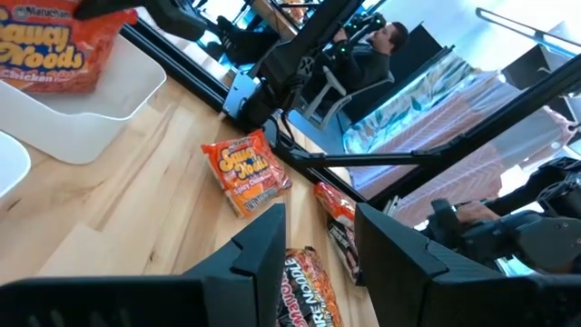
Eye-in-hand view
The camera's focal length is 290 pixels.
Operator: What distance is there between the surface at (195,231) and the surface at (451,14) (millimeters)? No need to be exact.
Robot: 3948
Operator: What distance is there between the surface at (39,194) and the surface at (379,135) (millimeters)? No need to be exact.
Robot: 3569
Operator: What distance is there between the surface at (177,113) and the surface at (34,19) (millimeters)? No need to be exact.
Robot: 234
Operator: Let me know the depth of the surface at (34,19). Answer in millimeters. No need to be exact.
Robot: 239
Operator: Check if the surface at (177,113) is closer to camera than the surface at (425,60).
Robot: Yep
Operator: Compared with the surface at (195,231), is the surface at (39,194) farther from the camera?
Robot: Nope
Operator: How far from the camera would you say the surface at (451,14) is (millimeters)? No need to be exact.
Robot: 3297
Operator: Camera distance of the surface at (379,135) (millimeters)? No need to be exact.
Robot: 3568
